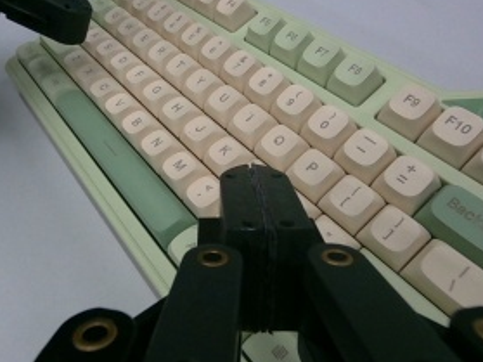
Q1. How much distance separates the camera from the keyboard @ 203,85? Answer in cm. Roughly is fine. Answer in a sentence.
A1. Seen from the camera, the keyboard @ 203,85 lies at a depth of 19 cm.

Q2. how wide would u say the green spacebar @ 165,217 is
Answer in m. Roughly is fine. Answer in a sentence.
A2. The estimated width of the green spacebar @ 165,217 is 0.02 m.

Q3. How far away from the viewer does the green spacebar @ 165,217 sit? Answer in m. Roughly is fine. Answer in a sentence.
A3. The camera sees the green spacebar @ 165,217 at a depth of 0.16 m.

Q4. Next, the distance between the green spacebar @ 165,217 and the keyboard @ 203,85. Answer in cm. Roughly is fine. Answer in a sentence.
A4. The distance separating the green spacebar @ 165,217 and the keyboard @ 203,85 is roughly 7 cm.

